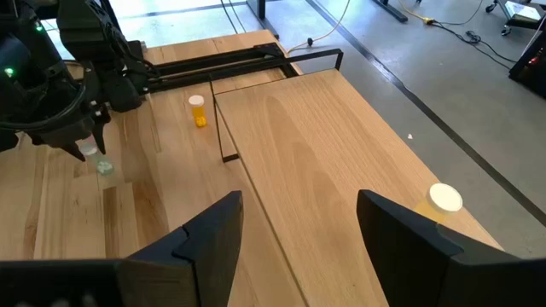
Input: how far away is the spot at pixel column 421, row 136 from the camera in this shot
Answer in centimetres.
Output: 177.5
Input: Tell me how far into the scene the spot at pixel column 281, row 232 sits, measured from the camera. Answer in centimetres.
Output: 26.3
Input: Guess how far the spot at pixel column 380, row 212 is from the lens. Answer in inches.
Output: 3.4
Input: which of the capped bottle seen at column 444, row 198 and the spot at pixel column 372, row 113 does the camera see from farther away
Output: spot at pixel column 372, row 113
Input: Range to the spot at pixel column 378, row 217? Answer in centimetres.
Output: 8.8
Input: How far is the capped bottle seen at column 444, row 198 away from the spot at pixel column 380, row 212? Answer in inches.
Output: 6.9
